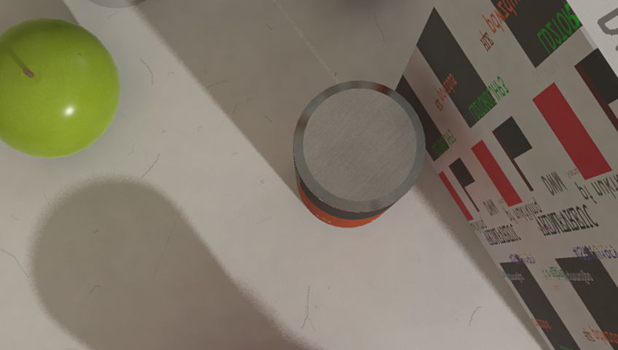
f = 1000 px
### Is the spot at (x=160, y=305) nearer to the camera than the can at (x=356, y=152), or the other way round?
the can at (x=356, y=152)

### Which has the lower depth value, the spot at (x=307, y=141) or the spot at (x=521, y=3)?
the spot at (x=521, y=3)

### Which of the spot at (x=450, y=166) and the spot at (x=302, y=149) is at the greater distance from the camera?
the spot at (x=450, y=166)

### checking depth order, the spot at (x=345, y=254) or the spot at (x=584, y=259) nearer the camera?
the spot at (x=584, y=259)

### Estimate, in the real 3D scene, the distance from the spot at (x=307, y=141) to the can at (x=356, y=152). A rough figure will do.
approx. 2 centimetres

